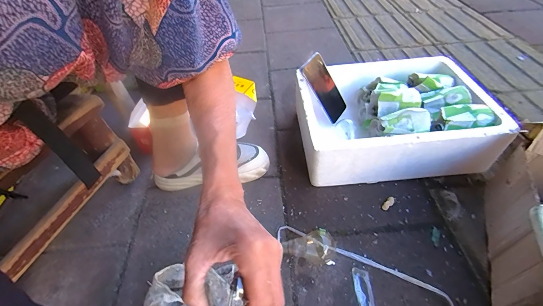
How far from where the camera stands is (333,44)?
1.036m

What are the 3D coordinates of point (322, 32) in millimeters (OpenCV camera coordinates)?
(207, -489, 1110)

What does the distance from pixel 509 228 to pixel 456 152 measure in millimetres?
155

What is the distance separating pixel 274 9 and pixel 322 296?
1.251m

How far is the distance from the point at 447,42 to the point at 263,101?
738 mm

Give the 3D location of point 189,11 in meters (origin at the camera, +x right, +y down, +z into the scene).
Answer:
(-0.078, -0.136, 0.263)

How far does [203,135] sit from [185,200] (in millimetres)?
317

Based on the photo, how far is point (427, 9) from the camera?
1228 mm

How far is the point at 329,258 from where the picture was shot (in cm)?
48.6

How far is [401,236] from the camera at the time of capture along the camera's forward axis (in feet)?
1.685

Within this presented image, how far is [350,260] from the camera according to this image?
485 millimetres

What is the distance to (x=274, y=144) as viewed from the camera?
0.689m

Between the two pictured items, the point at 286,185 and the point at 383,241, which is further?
the point at 286,185

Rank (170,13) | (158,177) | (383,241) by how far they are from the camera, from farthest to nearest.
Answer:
(158,177) → (383,241) → (170,13)

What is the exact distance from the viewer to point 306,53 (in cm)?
99.5

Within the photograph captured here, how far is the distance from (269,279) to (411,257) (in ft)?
1.207

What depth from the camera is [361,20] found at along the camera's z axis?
3.828ft

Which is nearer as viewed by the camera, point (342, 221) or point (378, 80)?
point (342, 221)

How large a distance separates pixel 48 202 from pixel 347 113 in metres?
0.738

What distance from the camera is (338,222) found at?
1.750ft

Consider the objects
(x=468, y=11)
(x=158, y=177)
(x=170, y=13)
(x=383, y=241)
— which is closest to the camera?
(x=170, y=13)

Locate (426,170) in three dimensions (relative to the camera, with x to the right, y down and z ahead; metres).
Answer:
(0.324, 0.037, 0.572)
